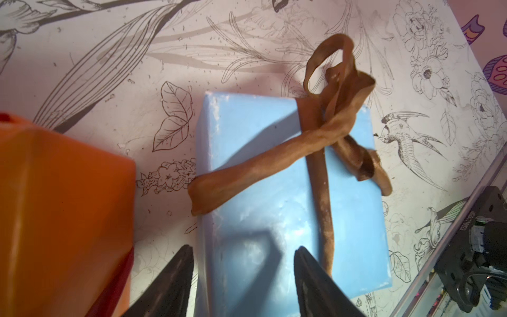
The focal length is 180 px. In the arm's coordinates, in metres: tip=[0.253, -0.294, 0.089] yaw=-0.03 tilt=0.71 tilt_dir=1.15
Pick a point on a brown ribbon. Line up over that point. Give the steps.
Brown ribbon: at (214, 187)
Where the gripper would land: (243, 253)
Gap right in the image ~ -0.018 m
Gap up in the image ~ 0.034 m
Image right, in the arm's axes = (cos(yaw), sin(yaw)) = (cos(-0.03), sin(-0.03)) = (1.000, -0.030)
Image up, in the arm's axes = (-sin(yaw), cos(yaw)) = (0.030, 1.000)
Move = gap right * image right + gap up * image up = -0.018 * (1.000, -0.030) + 0.034 * (0.030, 1.000) = (-0.017, 0.035) m
New position = tip + move = (0.253, -0.294) + (-0.017, 0.035) = (0.236, -0.259) m
Distance to move = sqrt((-0.017)**2 + 0.035**2) = 0.039 m
Already lined up (within 0.02 m)? 0.039 >= 0.02, so no
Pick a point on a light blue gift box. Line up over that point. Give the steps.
Light blue gift box: at (254, 231)
Where the gripper would land: (243, 253)
Gap right in the image ~ 0.007 m
Gap up in the image ~ 0.010 m
Image right, in the arm's axes = (cos(yaw), sin(yaw)) = (cos(-0.03), sin(-0.03)) = (1.000, -0.030)
Image up, in the arm's axes = (-sin(yaw), cos(yaw)) = (0.030, 1.000)
Move = gap right * image right + gap up * image up = 0.007 * (1.000, -0.030) + 0.010 * (0.030, 1.000) = (0.007, 0.010) m
New position = tip + move = (0.253, -0.294) + (0.007, 0.010) = (0.260, -0.284) m
Distance to move = sqrt(0.007**2 + 0.010**2) = 0.012 m
Already lined up (within 0.02 m)? 0.012 < 0.02, so yes
